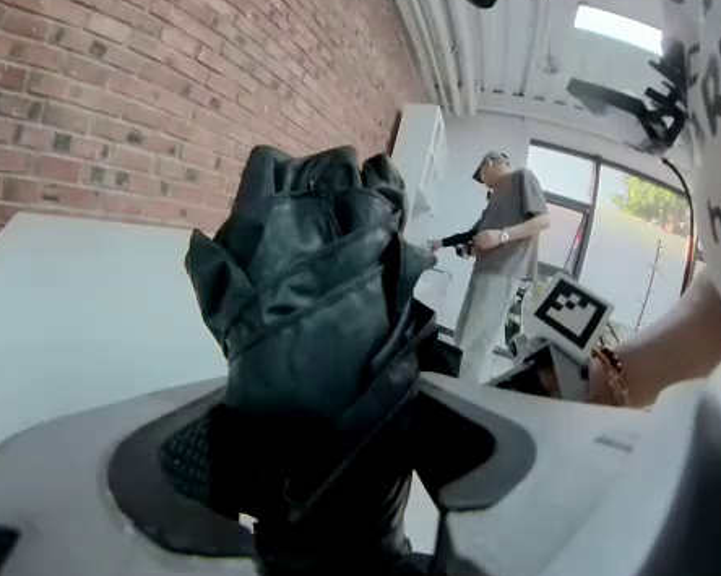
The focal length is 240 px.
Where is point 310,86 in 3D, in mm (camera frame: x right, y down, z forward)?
(-186, -834, 803)

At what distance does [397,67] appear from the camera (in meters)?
1.343

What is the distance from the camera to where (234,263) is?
86 mm

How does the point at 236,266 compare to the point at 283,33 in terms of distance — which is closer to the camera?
the point at 236,266

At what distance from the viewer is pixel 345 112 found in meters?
1.060

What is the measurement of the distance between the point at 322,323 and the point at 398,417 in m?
0.049

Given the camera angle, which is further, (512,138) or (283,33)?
(512,138)

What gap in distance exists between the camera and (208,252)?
3.42 inches

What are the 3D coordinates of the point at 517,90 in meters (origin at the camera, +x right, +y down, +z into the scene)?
(1.838, -2.121, 2.018)

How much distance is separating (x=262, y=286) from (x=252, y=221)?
26 mm

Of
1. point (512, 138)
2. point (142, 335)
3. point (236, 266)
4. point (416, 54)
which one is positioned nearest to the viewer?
point (236, 266)

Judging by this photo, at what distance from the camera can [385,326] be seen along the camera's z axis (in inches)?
3.71

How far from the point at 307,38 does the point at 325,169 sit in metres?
1.106

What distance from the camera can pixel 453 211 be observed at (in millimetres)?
2650

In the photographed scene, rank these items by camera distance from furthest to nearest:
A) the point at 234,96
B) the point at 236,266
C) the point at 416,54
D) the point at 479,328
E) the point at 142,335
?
1. the point at 416,54
2. the point at 479,328
3. the point at 234,96
4. the point at 142,335
5. the point at 236,266

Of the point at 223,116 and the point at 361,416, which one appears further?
the point at 223,116

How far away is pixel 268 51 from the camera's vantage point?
56.6 centimetres

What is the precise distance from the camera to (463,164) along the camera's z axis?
2.537 m

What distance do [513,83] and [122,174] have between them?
3.351 metres

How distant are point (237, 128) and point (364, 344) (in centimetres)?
84.6

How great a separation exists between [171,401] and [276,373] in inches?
1.67

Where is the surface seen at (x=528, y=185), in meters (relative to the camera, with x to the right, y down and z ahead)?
(0.892, -0.504, 1.104)

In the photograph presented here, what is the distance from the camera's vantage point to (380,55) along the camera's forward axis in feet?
3.689
